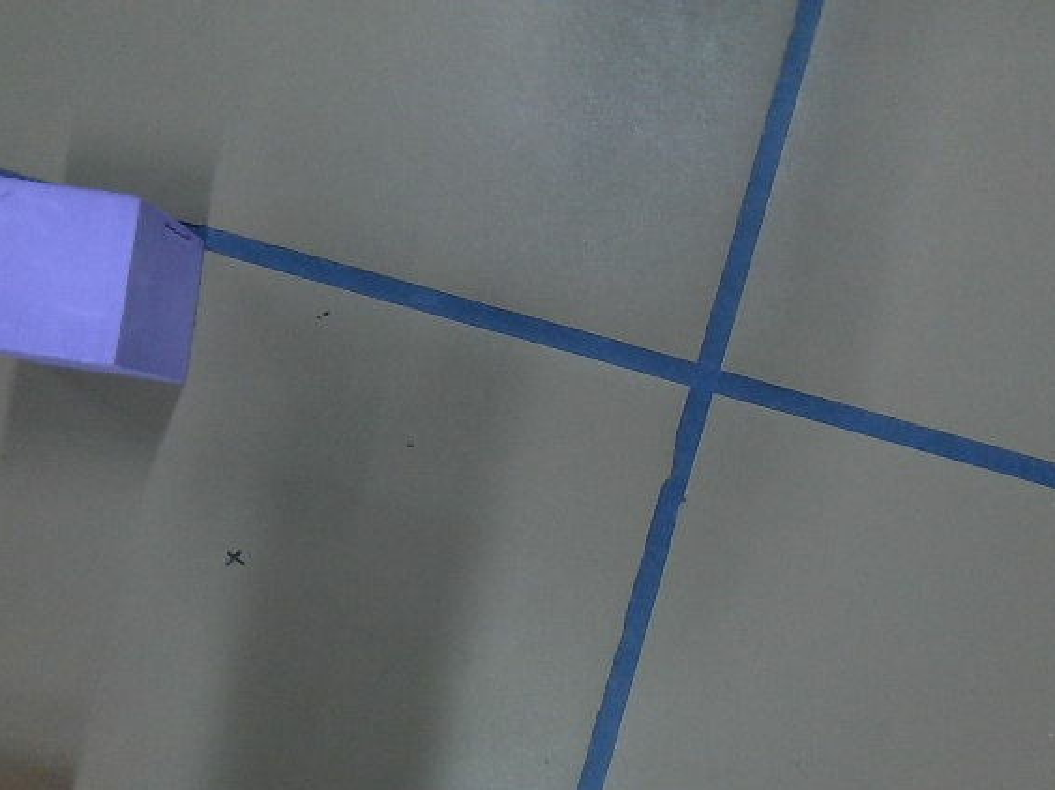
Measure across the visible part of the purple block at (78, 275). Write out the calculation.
Physical size ≈ 6.1 cm
Opposite edges: (66, 364), (91, 189)
Size in pixels = √((91 - 66)² + (364 - 189)²) = 177 px
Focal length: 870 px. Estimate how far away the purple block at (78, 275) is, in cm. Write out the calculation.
Depth = focal length × physical size / size in pixels = 870 × 6.1 / 177 = 30.0 cm
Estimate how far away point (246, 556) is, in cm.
35.5
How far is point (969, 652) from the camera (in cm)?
35.9
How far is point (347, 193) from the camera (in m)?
0.360
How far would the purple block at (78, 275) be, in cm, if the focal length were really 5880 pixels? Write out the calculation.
Depth = focal length × physical size / size in pixels = 5880 × 6.1 / 177 = 202.6 cm
